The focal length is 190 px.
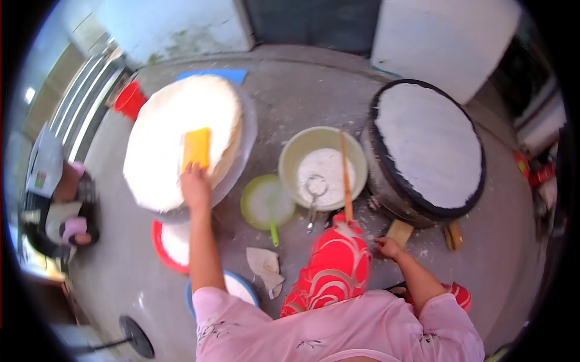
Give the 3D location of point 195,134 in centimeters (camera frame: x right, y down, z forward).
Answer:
(-29.5, -11.5, 52.7)

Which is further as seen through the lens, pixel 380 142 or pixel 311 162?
pixel 311 162

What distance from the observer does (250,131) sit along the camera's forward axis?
574mm

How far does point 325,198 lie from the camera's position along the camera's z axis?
0.784 m

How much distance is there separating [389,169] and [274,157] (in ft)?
1.768

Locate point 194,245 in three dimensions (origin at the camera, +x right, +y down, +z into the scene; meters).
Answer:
(-0.208, 0.165, 0.349)

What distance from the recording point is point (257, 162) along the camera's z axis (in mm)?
886

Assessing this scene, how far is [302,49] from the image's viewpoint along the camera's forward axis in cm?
104.5

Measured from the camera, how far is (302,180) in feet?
2.654

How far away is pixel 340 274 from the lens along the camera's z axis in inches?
12.09

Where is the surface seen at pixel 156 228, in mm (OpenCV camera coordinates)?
(-649, 279, 710)

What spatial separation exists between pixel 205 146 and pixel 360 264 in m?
0.502

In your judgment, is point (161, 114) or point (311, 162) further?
point (311, 162)

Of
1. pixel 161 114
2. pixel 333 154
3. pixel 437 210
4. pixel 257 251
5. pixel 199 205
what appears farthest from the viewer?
pixel 333 154

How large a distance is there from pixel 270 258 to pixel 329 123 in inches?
27.95

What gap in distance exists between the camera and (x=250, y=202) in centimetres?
74.0

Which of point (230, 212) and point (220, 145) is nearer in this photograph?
point (220, 145)

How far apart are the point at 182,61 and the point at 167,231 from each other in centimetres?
146.6

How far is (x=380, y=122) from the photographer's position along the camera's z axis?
1.837ft

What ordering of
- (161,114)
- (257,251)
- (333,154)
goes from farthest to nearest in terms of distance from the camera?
1. (333,154)
2. (257,251)
3. (161,114)

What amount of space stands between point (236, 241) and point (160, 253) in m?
0.413

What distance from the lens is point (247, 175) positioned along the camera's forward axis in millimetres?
866

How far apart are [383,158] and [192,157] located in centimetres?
58.4
